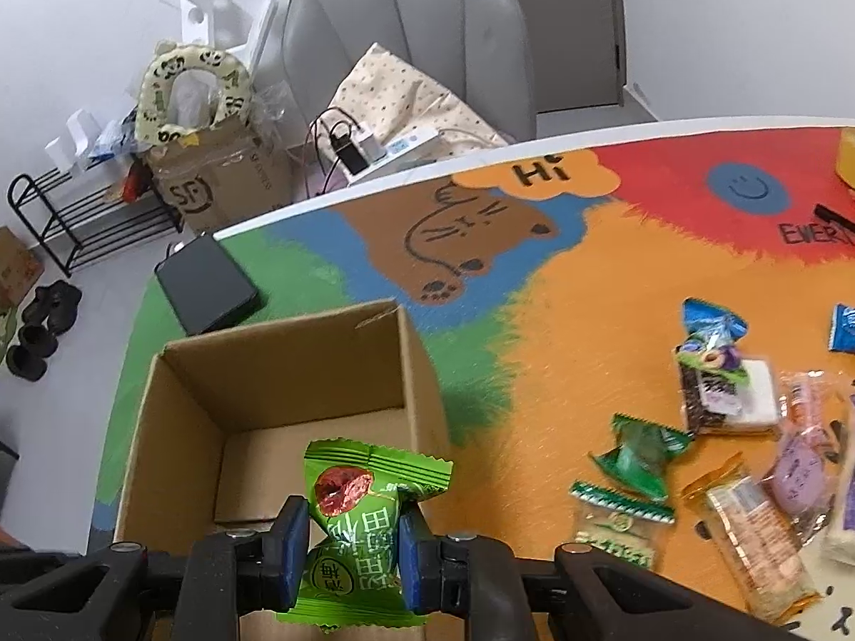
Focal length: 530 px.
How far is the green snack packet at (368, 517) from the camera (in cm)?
14.6
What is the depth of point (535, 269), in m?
0.41
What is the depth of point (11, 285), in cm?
210.2
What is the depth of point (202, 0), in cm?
134.7
